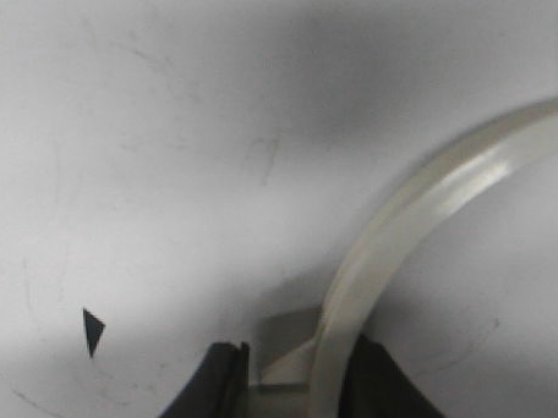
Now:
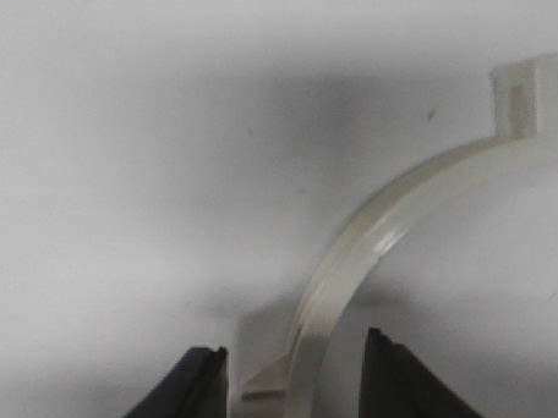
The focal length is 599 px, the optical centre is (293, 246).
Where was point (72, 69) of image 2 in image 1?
out of view
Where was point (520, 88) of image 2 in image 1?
moved
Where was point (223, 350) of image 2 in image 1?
on the gripper
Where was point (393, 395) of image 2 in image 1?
on the gripper
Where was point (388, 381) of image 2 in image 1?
on the gripper
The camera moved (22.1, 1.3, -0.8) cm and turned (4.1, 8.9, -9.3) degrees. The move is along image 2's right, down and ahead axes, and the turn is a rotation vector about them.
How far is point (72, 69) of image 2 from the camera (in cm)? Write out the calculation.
In image 1: out of view, so can't triangulate
Estimated depth ≈ 13.4 cm
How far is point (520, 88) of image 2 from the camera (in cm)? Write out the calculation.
In image 1: it moved, so can't triangulate
Estimated depth ≈ 12.8 cm
